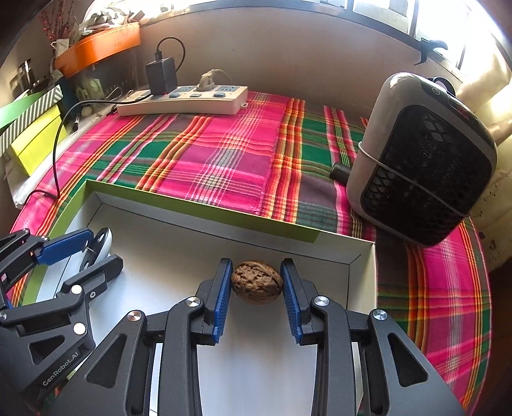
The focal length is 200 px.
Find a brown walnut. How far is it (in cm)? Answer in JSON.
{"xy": [257, 282], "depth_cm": 9.7}
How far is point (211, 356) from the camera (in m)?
0.094
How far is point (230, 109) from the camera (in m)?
0.254
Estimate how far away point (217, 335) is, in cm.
6.5
